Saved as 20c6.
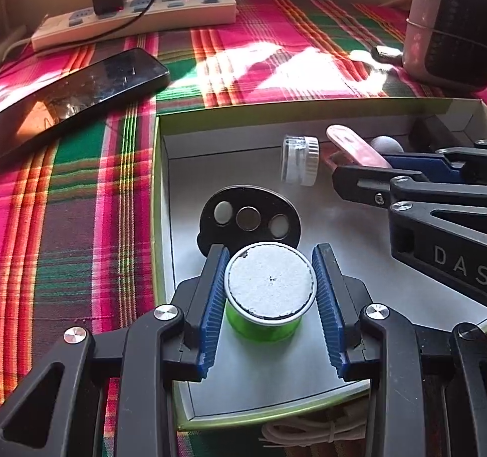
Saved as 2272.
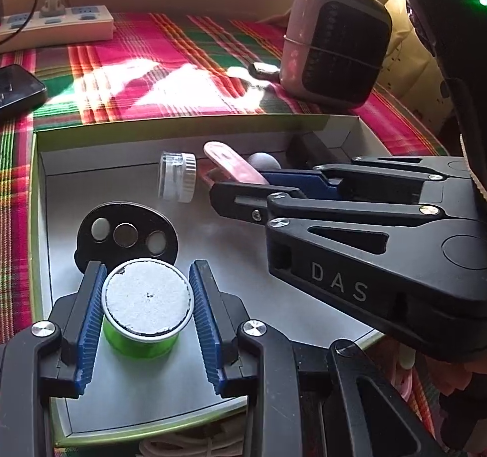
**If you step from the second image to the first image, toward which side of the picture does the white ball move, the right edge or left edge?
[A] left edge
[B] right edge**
[B]

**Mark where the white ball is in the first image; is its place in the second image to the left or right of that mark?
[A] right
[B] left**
[B]

